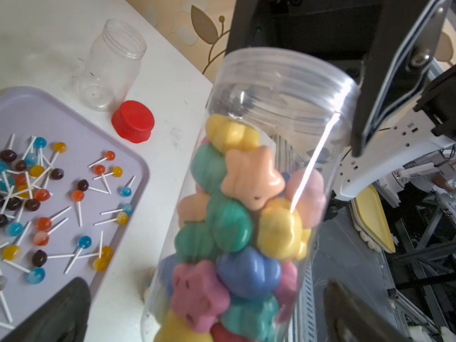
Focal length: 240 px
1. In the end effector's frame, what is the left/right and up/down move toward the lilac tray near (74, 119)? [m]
Left by 0.208m and down by 0.029m
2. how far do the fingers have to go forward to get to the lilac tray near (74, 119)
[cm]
29.3cm
